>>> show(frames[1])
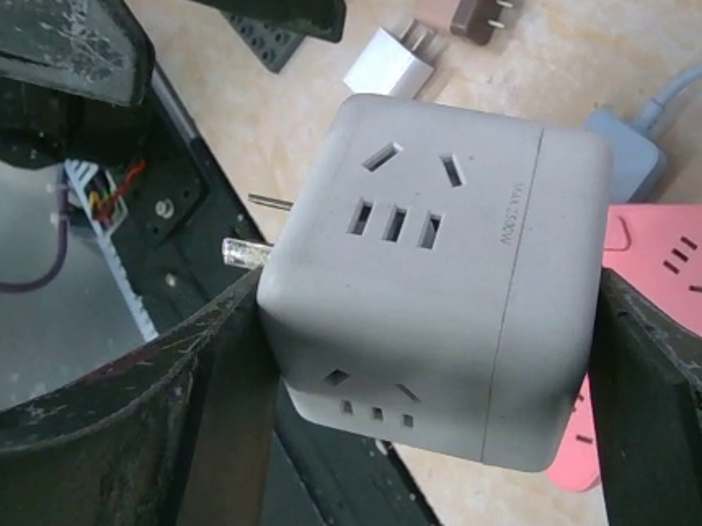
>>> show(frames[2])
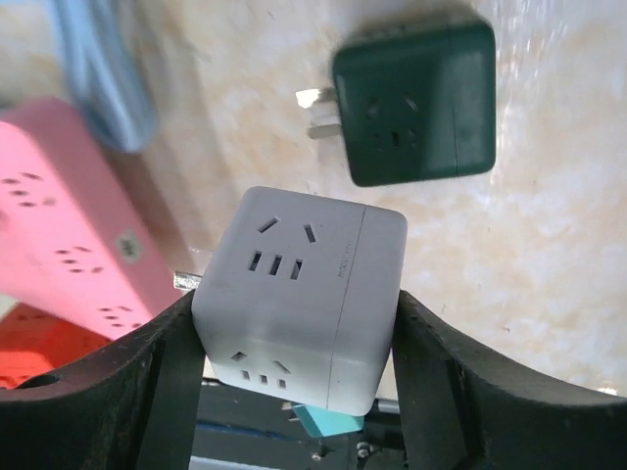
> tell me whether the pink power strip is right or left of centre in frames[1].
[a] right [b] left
a
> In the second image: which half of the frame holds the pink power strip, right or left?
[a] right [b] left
b
